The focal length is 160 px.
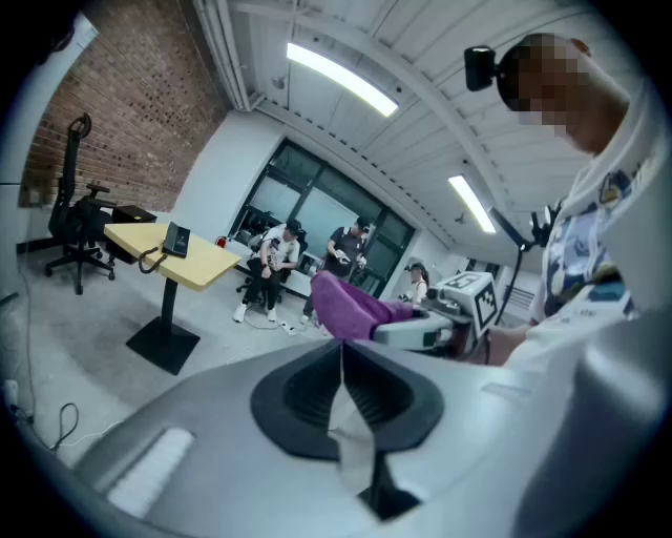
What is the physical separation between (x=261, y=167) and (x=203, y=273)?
257.9 cm

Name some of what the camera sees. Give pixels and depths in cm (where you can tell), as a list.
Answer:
- cloth [352, 305]: 16.1 cm
- distant telephone [176, 240]

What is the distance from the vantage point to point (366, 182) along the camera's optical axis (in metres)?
2.825

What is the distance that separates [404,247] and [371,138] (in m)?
2.490

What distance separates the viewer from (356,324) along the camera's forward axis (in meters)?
0.159

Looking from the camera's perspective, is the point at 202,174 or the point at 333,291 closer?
the point at 333,291

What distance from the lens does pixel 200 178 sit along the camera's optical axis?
1.950 m

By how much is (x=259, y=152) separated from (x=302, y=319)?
2.757 metres

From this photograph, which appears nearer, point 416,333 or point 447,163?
point 416,333

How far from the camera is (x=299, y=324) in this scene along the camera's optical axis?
1.969 metres

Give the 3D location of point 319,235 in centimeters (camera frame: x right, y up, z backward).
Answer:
(-33.3, 52.7, -305.5)

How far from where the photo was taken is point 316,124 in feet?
7.138

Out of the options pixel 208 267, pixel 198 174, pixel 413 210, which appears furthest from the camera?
pixel 413 210

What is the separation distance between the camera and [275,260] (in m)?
1.795

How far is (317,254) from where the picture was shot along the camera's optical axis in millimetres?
3107

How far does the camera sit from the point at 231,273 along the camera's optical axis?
7.372 ft

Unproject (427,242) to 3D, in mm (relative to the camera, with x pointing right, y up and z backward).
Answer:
(2162, 487, -3436)

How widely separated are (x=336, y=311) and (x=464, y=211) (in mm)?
3248
